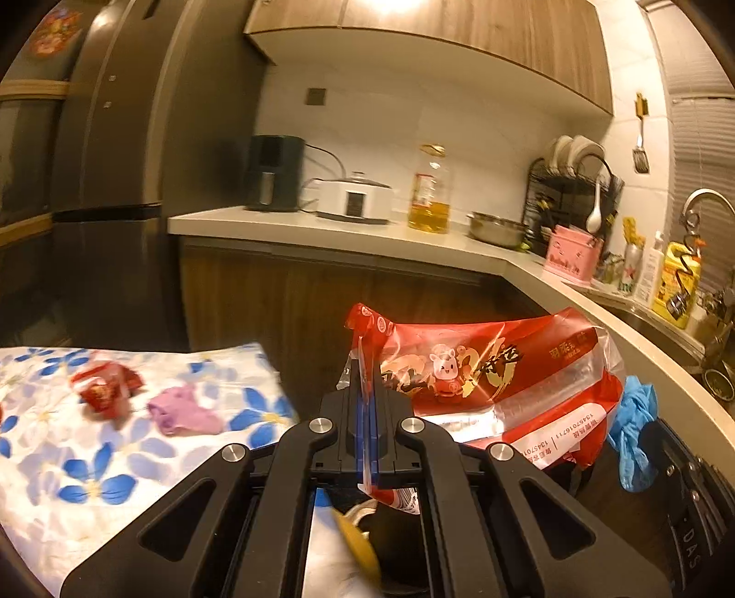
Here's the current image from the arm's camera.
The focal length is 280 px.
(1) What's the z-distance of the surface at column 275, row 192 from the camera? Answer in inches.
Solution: 37.5 inches
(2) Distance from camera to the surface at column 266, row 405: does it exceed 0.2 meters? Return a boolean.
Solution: true
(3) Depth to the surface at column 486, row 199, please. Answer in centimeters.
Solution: 118.5 centimeters
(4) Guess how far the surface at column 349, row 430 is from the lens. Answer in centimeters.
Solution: 7.9 centimeters
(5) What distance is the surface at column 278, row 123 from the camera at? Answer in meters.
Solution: 1.078 meters
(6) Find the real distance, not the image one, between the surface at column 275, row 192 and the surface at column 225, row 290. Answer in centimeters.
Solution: 41.5 centimeters
